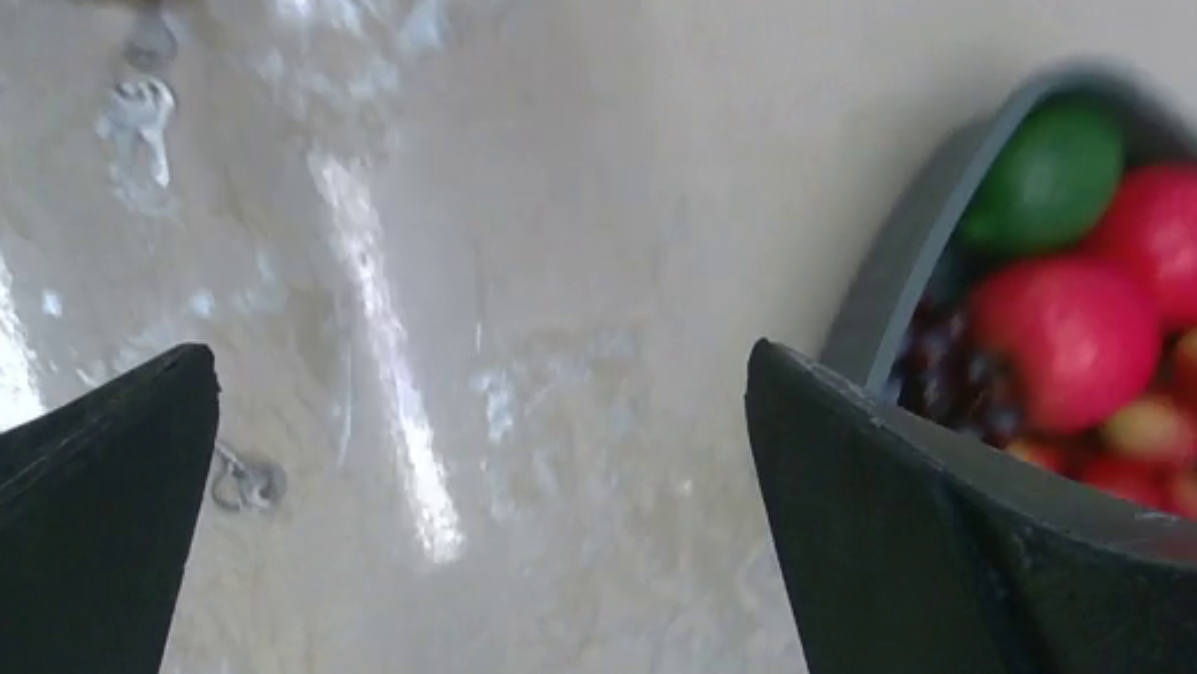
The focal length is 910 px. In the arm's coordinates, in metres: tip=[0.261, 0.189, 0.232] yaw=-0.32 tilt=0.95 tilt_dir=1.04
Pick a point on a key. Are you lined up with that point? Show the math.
Key: at (245, 483)
Spot straight below the gripper: (328, 322)
Offset right in the image ≈ -0.031 m
Offset up in the image ≈ -0.063 m
Image right, in the arm's axes = (cos(yaw), sin(yaw)) = (cos(-0.32), sin(-0.32)) = (0.949, -0.315)
Image up, in the arm's axes = (-sin(yaw), cos(yaw)) = (0.315, 0.949)
Move = offset right × image right + offset up × image up = -0.031 × (0.949, -0.315) + (-0.063) × (0.315, 0.949) = (-0.049, -0.050) m
New position = tip + move = (0.261, 0.189) + (-0.049, -0.050) = (0.212, 0.139) m
Distance to move = √((-0.049)² + (-0.050)²) = 0.070 m
Lined up (within 0.02 m)? 0.070 ≥ 0.02, so no
